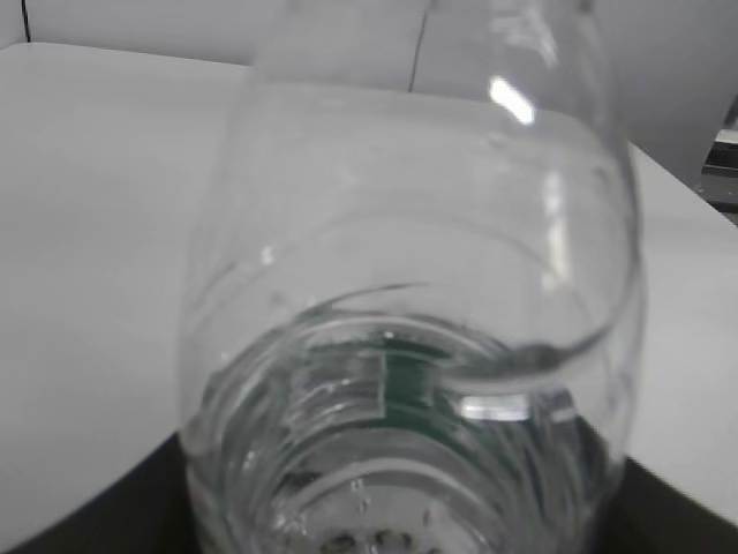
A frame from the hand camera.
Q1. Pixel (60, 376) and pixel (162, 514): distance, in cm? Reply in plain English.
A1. The distance of pixel (60, 376) from pixel (162, 514) is about 16.8 cm.

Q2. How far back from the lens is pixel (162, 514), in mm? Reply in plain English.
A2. Along the camera's viewing axis, pixel (162, 514) is 75 mm out.

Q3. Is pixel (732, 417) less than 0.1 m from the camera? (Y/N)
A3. N

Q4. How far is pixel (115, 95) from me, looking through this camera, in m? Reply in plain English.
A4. From the viewpoint of this photo, pixel (115, 95) is 0.471 m away.

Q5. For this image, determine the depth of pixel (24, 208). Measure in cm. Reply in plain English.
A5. Pixel (24, 208) is at a depth of 31.3 cm.

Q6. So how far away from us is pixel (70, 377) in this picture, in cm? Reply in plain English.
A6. The distance between the lens and pixel (70, 377) is 21.7 cm.

